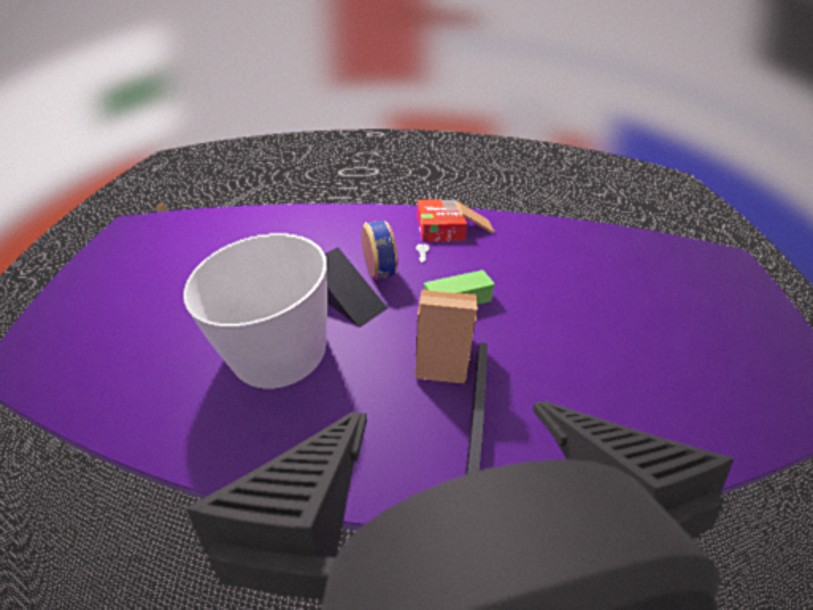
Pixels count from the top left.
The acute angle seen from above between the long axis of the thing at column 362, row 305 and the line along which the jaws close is 44 degrees.
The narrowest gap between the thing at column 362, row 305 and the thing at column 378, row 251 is 1.8cm.
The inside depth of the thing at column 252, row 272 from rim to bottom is 11.5cm.
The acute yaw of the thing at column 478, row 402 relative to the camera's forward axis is 10 degrees.
